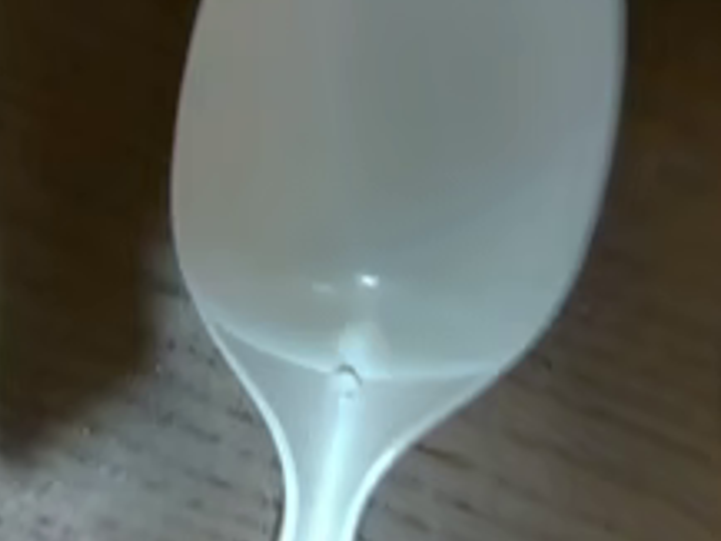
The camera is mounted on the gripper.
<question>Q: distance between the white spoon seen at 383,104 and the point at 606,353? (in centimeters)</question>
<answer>3.4</answer>
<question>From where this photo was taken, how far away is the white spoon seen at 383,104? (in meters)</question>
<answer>0.093</answer>
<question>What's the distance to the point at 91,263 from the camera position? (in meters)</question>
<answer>0.103</answer>
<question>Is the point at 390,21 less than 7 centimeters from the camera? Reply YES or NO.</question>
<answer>NO</answer>
